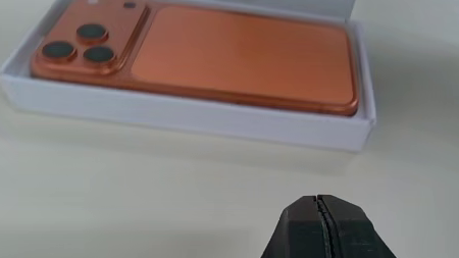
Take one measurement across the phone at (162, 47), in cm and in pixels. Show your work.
Physical size ~ 15.5 cm
Edge pixels: (49, 32), (355, 73)
Apparent size = sqrt((355 - 49)**2 + (73 - 32)**2) = 309 px
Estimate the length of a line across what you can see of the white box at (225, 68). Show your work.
Physical size ~ 17.7 cm
Edge pixels: (20, 43), (372, 87)
Apparent size = sqrt((372 - 20)**2 + (87 - 43)**2) = 355 px
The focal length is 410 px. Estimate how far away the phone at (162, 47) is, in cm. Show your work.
Depth = focal length * physical size / apparent size = 410 * 15.5 / 309 = 20.6 cm
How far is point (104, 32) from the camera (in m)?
0.20
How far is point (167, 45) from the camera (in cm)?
20.6
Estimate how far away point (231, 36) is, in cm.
21.8
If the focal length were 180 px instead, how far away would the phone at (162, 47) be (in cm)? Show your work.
Depth = focal length * physical size / apparent size = 180 * 15.5 / 309 = 9.0 cm
